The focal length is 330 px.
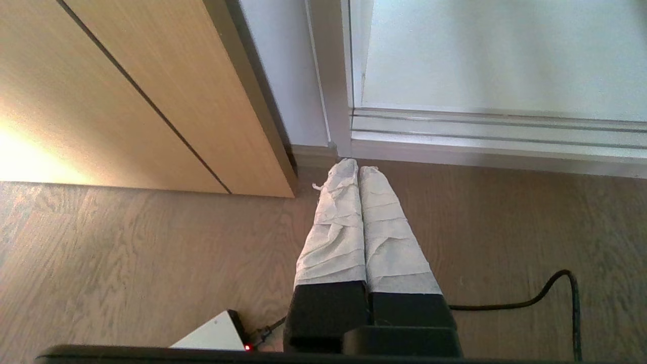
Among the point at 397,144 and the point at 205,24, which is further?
the point at 397,144

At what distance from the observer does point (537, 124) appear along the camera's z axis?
2.383ft

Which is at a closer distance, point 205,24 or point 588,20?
point 205,24

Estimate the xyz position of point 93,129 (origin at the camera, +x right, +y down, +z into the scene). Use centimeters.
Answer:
(-38.7, -9.2, 55.0)

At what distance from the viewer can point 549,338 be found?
1.988 feet

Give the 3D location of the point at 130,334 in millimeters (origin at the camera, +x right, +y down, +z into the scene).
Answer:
(-396, 306, 668)

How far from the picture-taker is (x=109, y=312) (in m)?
0.69

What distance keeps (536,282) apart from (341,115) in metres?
0.51

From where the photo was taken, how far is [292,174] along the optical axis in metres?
0.71

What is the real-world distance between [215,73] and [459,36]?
699 mm

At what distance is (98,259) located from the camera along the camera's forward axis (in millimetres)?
738

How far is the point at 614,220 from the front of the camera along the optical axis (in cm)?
69.2

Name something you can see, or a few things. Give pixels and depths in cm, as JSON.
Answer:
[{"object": "wooden floor", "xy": [127, 243], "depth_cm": 74.9}]

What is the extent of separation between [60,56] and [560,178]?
934 millimetres

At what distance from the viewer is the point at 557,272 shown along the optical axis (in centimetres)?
65.4

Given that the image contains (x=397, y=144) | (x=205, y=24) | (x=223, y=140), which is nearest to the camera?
(x=205, y=24)

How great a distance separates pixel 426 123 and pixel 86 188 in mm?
838

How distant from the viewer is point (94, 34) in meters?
0.37
